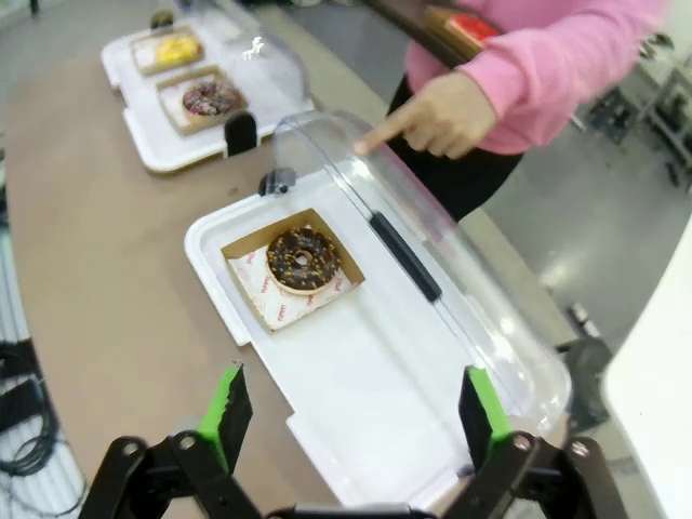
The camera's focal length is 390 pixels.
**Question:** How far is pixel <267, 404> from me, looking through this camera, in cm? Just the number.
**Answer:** 43.4

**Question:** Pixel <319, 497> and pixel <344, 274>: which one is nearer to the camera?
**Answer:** pixel <319, 497>

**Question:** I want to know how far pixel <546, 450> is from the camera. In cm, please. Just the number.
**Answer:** 8.9

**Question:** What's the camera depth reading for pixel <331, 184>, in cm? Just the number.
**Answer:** 59.4

